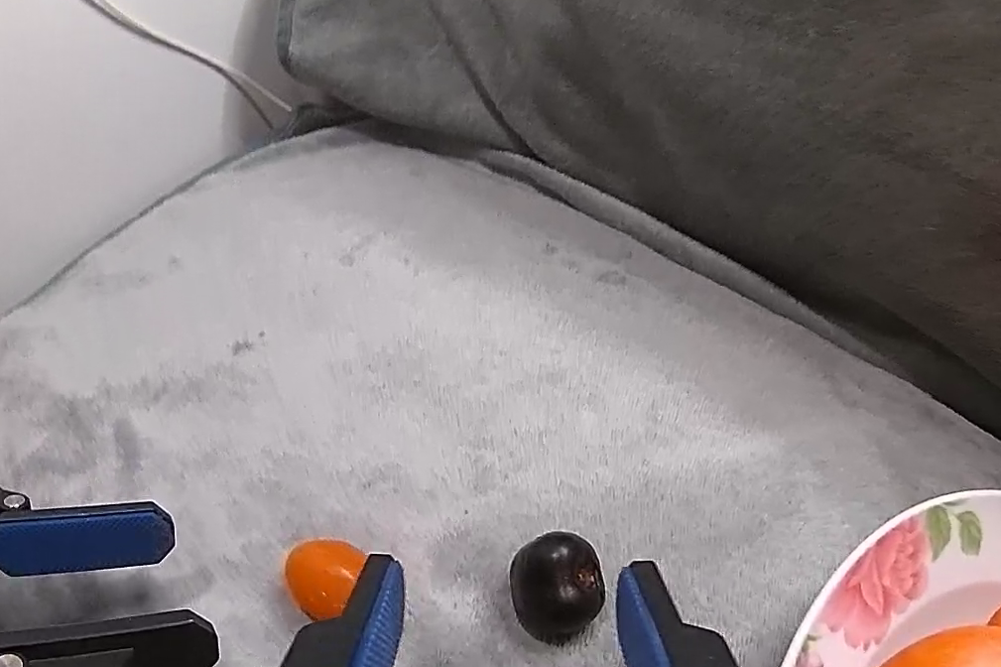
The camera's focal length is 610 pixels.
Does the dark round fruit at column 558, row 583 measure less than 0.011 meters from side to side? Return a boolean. false
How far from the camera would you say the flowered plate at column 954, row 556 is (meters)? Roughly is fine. 0.14 meters
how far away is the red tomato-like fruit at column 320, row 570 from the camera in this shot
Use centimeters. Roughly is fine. 16 centimeters
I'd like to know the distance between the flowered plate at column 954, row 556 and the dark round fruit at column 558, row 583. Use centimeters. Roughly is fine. 12 centimeters
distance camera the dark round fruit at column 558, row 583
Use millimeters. 152 millimeters
